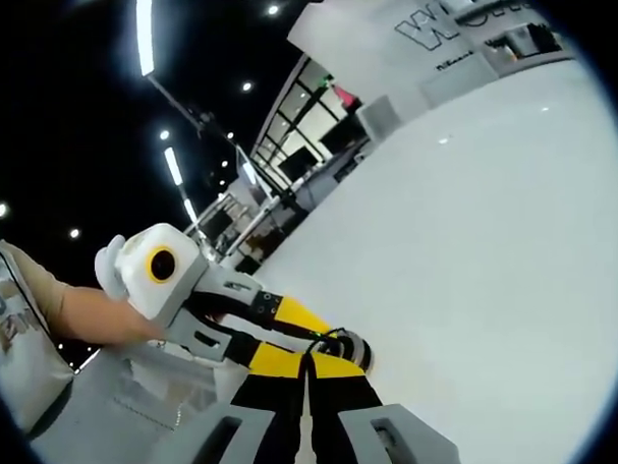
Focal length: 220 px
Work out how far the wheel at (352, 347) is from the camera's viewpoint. ~0.12 metres
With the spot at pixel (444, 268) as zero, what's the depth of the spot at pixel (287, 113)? ~3.44 metres
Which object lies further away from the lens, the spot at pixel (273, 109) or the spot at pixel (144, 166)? the spot at pixel (273, 109)
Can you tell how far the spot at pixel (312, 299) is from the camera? ~0.26 metres
